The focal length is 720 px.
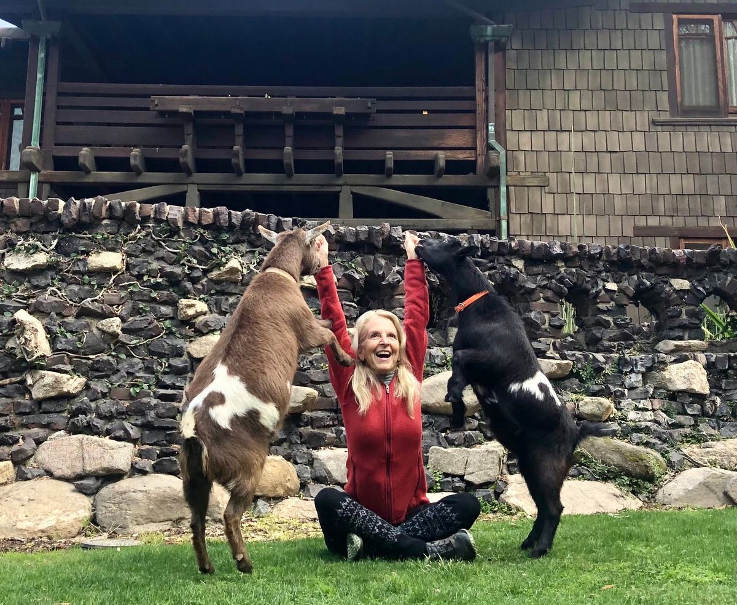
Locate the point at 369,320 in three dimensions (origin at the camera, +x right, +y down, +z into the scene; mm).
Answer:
(6, 106, 4395)

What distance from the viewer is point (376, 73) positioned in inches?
551

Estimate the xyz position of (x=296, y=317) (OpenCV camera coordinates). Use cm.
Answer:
(-42, 9, 423)

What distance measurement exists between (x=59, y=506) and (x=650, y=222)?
9.73 m

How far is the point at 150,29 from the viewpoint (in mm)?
12688

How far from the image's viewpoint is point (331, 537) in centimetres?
421

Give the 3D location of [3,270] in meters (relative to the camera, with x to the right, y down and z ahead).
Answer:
(-3.33, -0.29, 6.62)

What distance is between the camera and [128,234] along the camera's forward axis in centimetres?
687

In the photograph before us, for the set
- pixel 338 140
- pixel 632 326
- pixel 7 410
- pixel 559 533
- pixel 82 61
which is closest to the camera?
pixel 559 533

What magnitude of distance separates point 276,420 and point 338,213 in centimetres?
900

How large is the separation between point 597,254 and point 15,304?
19.9 feet

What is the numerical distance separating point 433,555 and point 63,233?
185 inches

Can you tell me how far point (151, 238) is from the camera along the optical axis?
6.88 metres

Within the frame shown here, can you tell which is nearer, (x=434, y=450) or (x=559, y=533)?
(x=559, y=533)

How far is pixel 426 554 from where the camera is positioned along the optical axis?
4.02 metres

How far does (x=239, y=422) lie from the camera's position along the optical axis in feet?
12.1

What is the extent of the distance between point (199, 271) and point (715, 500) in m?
5.20

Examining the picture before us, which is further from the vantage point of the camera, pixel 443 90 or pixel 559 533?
pixel 443 90

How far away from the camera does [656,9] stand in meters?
12.3

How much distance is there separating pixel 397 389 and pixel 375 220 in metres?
6.93

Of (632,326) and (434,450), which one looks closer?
(434,450)

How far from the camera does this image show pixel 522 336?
471cm

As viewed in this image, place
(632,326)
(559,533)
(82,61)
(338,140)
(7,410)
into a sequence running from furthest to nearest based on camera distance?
(82,61) > (338,140) > (632,326) > (7,410) > (559,533)
